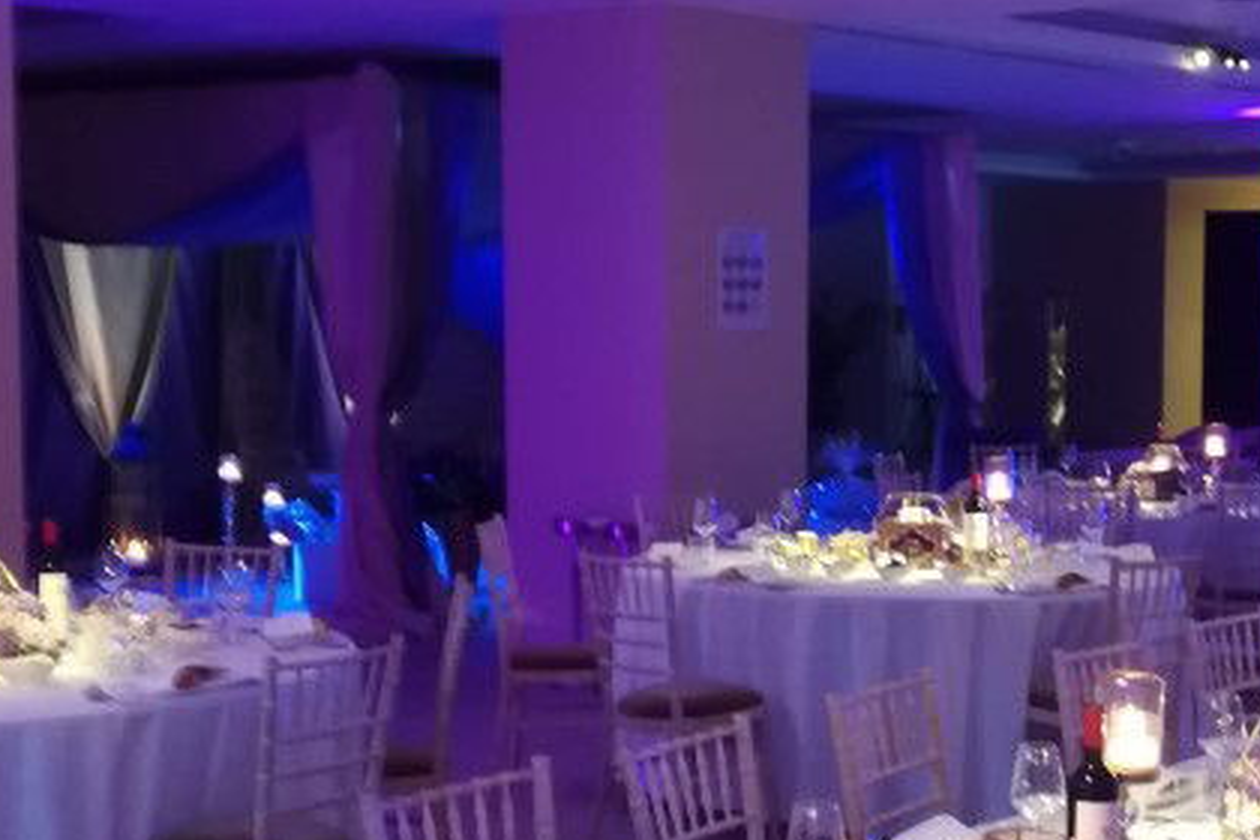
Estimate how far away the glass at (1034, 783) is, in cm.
361.2
